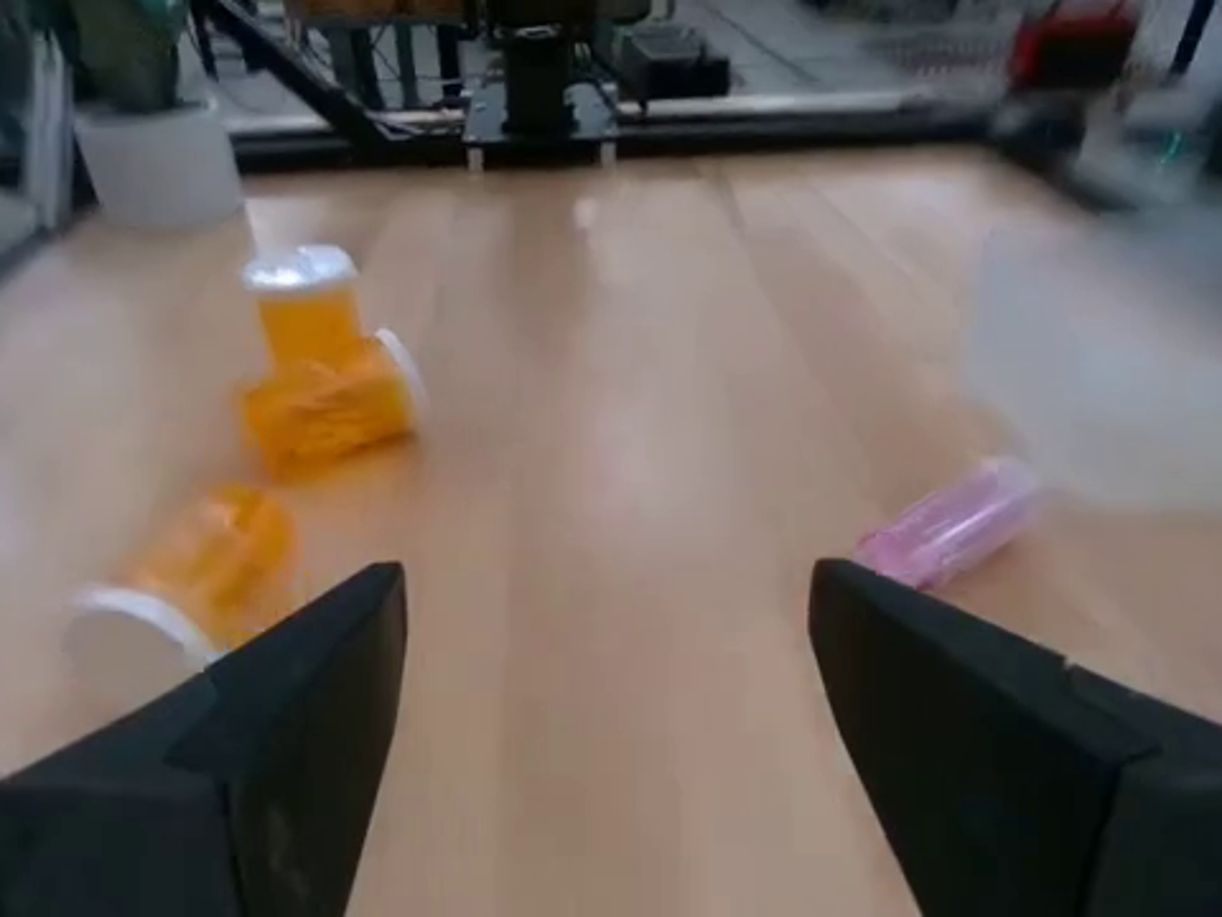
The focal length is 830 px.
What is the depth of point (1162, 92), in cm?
354.8
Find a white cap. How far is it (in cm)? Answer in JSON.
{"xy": [138, 648], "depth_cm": 23.0}
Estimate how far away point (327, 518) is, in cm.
31.9
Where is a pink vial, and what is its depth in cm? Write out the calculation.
Pixel: (966, 520)
Endpoints: (932, 496), (972, 564)
Size in pixels = √((972 - 932)² + (564 - 496)²) = 79 px
Real size ≈ 2.6 cm
Depth = focal length × real size / size in pixels = 830 × 2.6 / 79 = 27.3 cm
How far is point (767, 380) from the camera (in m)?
0.392
